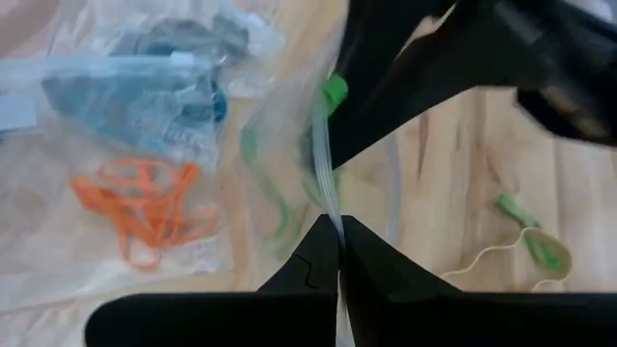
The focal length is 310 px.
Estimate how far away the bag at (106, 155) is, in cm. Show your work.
Real size ~ 15.2 cm
Endpoints: (101, 58), (115, 288)
Size in pixels = sqrt((115 - 101)**2 + (288 - 58)**2) = 230 px
Depth = focal length * real size / size in pixels = 310 * 15.2 / 230 = 20.5 cm
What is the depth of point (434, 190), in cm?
29.0
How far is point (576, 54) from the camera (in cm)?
10.2
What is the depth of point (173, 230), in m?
0.218
